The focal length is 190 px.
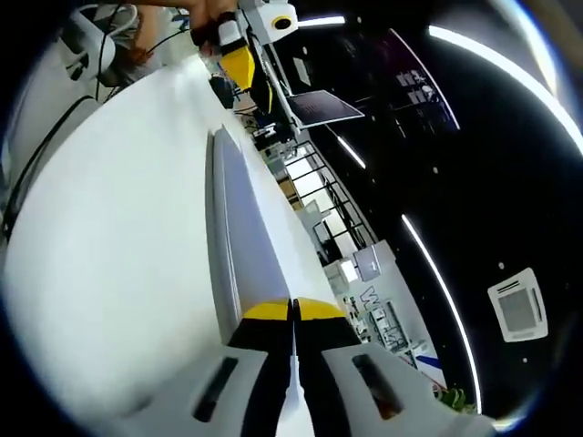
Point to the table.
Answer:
(109, 209)

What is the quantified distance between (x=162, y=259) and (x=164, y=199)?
0.038 m

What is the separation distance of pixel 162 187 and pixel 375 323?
5.369 meters

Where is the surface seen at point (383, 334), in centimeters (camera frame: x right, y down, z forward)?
(235.1, 308.2, 387.3)

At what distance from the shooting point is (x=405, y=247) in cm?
422.1

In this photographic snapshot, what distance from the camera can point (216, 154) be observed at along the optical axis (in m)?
0.197

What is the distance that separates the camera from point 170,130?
0.124 m

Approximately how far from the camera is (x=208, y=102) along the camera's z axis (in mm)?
271

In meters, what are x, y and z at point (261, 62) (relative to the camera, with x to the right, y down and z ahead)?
(-0.040, -0.203, 0.191)

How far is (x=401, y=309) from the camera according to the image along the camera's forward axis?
4.146m

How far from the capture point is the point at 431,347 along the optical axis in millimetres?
3124

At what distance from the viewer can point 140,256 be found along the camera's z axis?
62 millimetres

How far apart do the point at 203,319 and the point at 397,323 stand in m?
5.515

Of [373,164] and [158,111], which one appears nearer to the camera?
[158,111]

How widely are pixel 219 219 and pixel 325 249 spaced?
5.166 meters

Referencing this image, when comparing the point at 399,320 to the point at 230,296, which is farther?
the point at 399,320

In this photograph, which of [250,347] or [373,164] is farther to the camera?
[373,164]

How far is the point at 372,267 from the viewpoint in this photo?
115.76 inches
